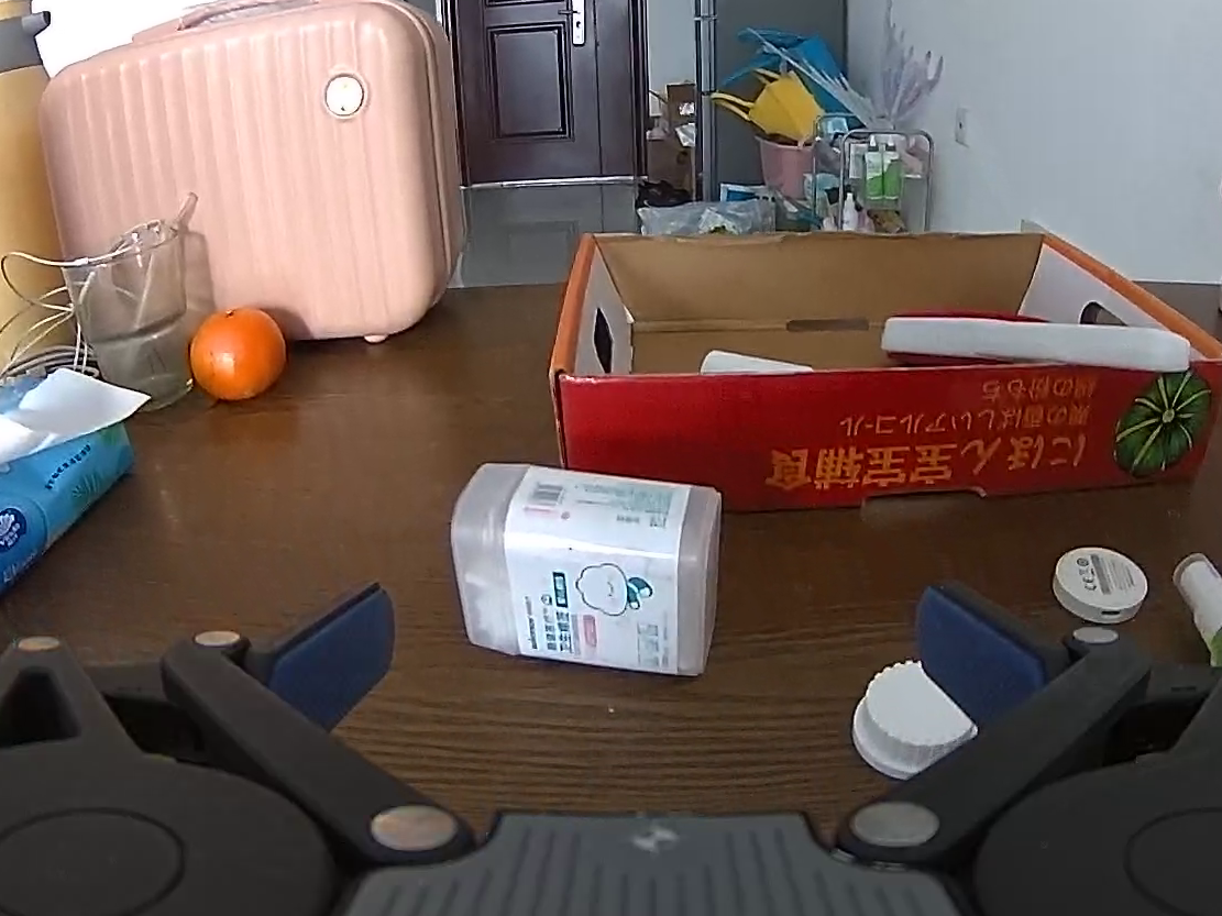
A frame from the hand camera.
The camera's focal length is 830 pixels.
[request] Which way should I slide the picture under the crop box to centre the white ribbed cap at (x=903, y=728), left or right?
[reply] Left.
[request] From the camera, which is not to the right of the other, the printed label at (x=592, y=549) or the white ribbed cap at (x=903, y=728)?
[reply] The printed label.
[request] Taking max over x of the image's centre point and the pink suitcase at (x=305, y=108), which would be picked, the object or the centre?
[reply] The centre.
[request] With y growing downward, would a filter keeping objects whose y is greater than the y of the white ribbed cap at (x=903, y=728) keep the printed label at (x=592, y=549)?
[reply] No.
